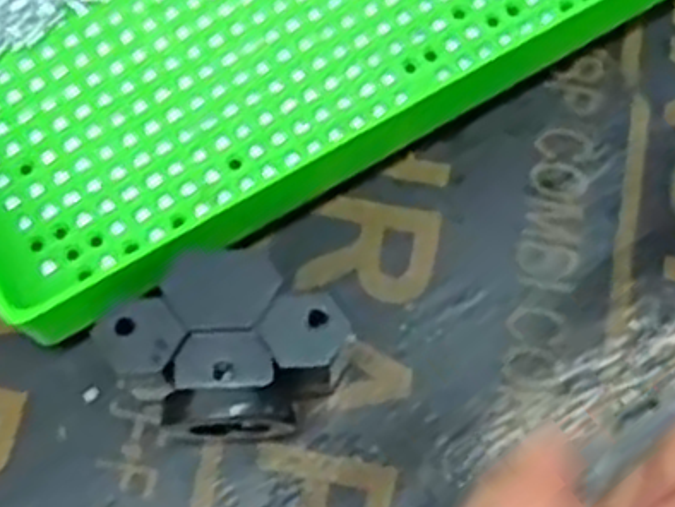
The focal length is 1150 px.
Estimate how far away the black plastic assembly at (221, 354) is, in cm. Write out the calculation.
Endpoints: (94, 343), (351, 343)
True size ≈ 6.4 cm
Apparent size = 351 - 94 = 257 px
Depth = focal length · true size / apparent size = 1150 · 6.4 / 257 = 28.6 cm
